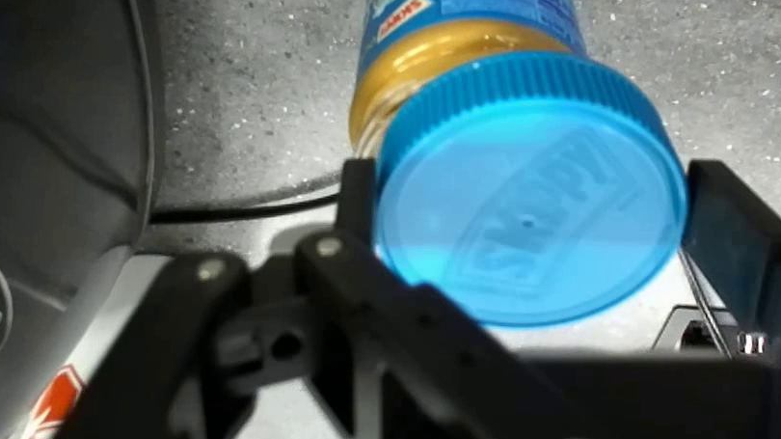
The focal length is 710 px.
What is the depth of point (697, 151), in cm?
34.9
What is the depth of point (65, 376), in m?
0.354
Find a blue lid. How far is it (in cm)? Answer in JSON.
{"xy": [531, 208], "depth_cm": 15.8}
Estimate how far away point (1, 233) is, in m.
0.203
